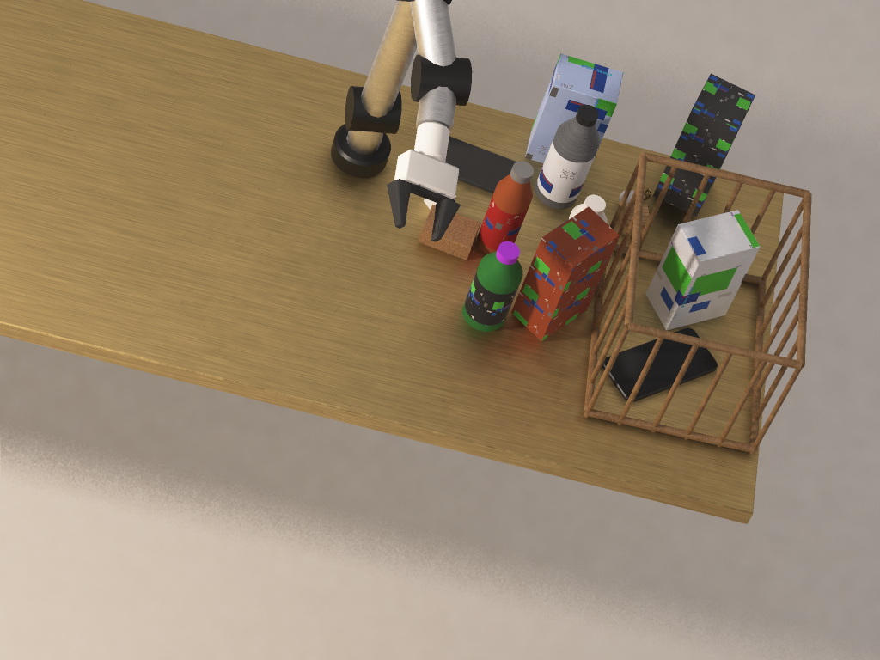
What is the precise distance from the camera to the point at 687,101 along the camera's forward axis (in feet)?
17.828

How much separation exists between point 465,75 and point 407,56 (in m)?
0.147

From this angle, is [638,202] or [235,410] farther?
[235,410]

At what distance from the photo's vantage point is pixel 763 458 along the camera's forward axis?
4.980 meters

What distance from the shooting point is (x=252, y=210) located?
4.000m

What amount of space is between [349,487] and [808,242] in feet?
3.736

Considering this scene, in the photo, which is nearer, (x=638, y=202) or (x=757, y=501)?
(x=638, y=202)

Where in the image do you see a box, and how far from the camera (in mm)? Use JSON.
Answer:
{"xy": [705, 140], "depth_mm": 4055}

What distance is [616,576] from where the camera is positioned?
476.9 centimetres

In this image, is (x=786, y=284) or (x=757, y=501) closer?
(x=786, y=284)

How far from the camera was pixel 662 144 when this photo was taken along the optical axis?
17.572ft

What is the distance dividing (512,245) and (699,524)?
1141mm

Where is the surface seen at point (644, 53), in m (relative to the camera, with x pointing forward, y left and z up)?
(5.483, -0.393, 0.529)

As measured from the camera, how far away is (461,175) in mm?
4111

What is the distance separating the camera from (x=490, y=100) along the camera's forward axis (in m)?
5.326

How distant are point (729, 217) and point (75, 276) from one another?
0.903m

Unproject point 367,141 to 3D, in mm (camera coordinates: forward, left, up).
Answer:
(4034, 102, 266)

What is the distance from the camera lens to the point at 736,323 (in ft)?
13.367
